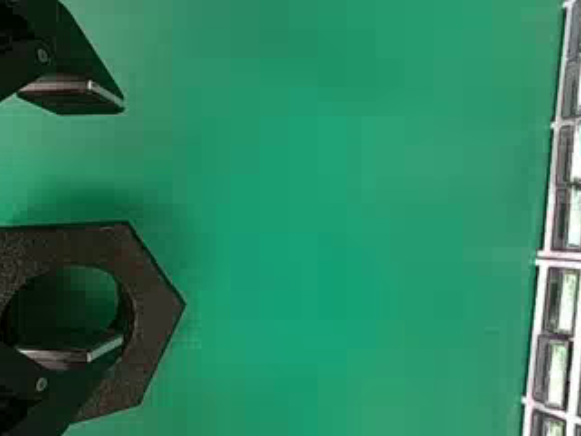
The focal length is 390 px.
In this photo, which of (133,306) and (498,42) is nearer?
(133,306)

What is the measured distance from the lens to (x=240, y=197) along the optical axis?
25.4 cm

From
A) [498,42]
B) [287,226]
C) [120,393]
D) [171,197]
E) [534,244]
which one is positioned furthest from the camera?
[534,244]

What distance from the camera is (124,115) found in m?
0.219

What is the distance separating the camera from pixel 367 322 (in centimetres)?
31.3

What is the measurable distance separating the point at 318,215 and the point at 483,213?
21.0 cm

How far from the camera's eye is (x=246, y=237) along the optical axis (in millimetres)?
256

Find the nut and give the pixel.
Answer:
(147, 307)

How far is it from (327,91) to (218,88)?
3.37 inches

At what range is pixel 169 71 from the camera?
231 millimetres

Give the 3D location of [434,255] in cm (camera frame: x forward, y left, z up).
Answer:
(35.7, -13.3, -3.4)

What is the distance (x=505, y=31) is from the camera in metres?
0.419

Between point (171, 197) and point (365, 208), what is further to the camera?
point (365, 208)

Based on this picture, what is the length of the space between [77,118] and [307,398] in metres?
0.233

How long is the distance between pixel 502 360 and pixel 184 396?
0.349 metres

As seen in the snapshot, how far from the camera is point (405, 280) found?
0.337 m

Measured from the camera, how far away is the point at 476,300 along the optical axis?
1.286 feet

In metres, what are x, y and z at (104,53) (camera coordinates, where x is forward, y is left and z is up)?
(0.214, 0.101, 0.089)
